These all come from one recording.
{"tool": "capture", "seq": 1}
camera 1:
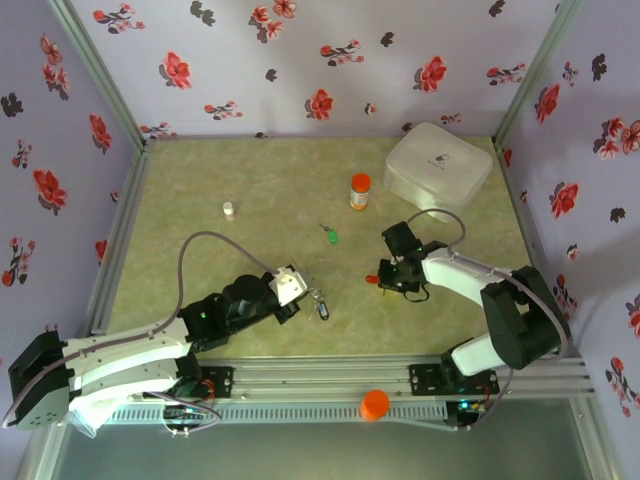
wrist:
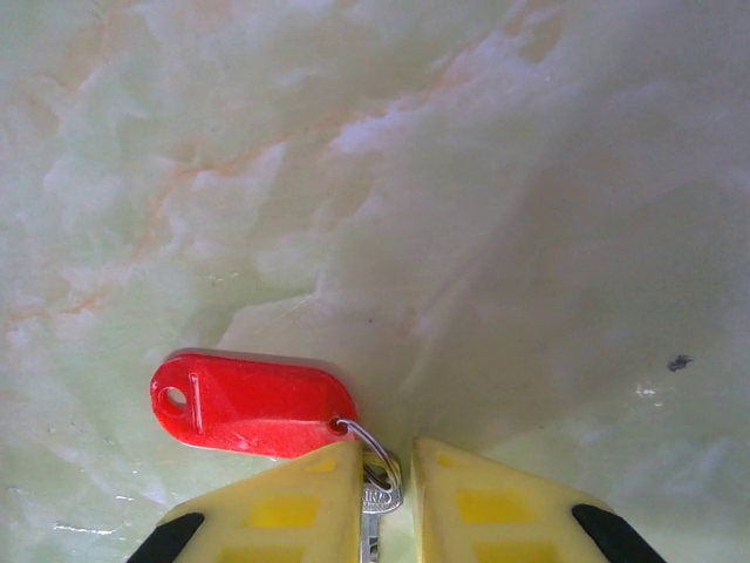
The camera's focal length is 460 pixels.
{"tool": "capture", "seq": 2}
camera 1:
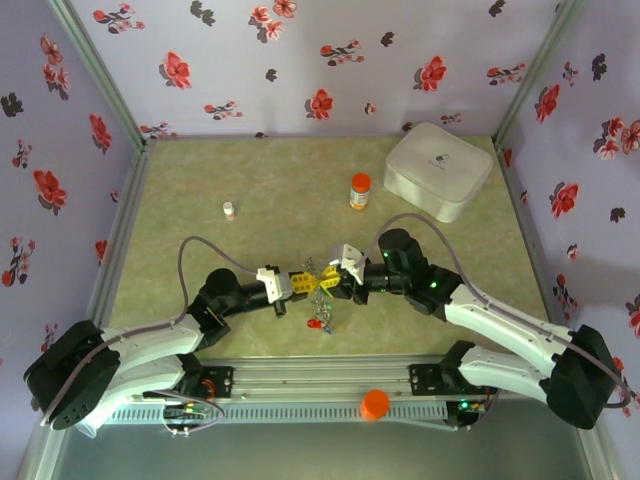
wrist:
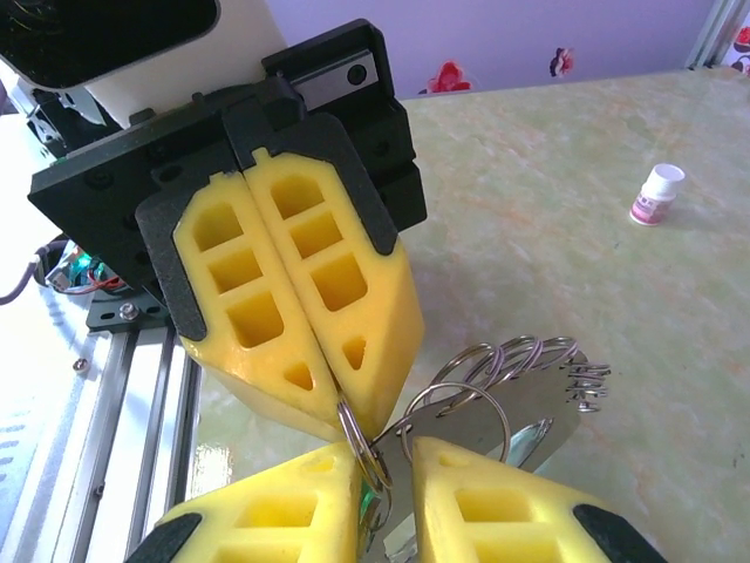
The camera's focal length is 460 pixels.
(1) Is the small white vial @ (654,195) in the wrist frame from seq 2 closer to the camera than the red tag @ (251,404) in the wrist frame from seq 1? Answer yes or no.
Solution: No.
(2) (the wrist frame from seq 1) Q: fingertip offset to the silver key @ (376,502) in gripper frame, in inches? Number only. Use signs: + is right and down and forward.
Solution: [-0.1, 0.5, 0.0]
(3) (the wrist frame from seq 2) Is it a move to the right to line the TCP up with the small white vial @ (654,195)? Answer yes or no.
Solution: Yes.
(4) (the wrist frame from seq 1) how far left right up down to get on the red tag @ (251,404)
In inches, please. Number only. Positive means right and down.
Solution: [-1.2, -0.2]
